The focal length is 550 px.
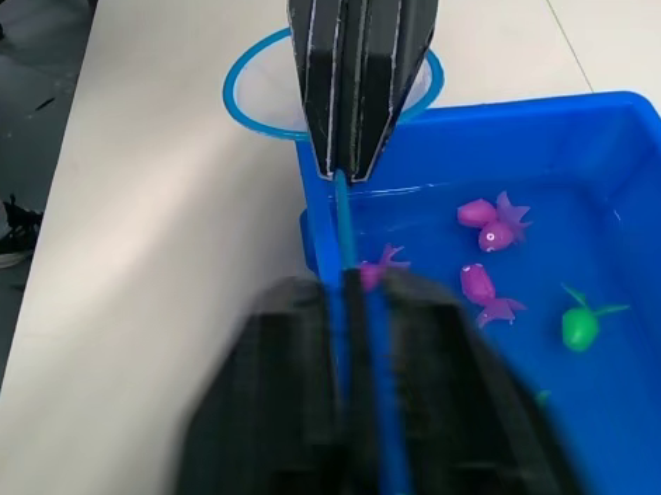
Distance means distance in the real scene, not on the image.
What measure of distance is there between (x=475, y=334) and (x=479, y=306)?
0.215m

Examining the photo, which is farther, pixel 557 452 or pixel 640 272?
pixel 640 272

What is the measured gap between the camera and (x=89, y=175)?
0.345 meters

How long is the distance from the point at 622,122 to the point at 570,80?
0.123 meters

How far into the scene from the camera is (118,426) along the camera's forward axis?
0.265 meters

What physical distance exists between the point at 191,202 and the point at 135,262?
50mm

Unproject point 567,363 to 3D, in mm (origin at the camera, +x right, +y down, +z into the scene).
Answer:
(116, 57, 272)

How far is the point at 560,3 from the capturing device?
455 mm

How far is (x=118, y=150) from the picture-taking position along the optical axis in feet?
1.174

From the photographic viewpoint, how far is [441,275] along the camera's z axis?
292mm

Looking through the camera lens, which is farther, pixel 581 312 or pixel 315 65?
pixel 581 312

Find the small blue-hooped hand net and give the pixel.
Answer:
[267, 90]

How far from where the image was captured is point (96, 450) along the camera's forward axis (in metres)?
0.259

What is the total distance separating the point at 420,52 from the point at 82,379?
24.2 centimetres

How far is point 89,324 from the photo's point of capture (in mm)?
293

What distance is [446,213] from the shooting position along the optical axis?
312 millimetres

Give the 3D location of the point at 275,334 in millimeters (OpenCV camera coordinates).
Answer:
(-8, 12, 75)

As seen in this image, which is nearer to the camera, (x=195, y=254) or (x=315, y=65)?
(x=315, y=65)
